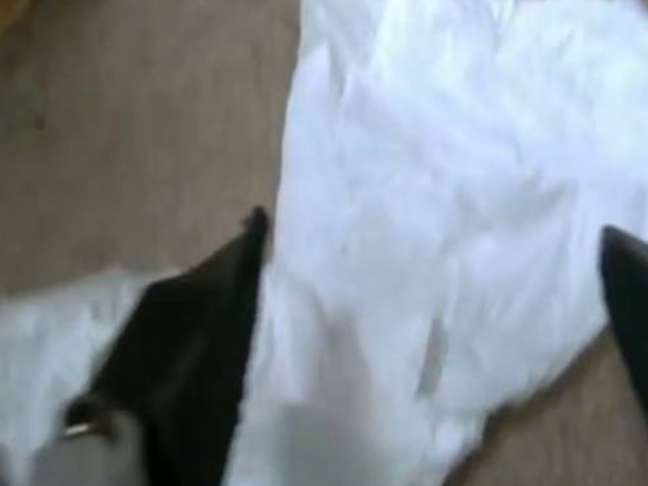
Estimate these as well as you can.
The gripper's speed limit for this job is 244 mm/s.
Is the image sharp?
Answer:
No, it's blurry and lacks fine detail.
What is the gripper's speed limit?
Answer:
244 mm/s
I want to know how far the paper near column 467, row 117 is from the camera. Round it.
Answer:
7 in
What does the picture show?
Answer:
A blurry close view of crumpled white sheet-like material on a brownish surface, with dark gripper fingers at the lower left and right edge.
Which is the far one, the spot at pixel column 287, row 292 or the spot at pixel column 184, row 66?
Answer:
the spot at pixel column 184, row 66
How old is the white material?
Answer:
Can't tell from the photo.
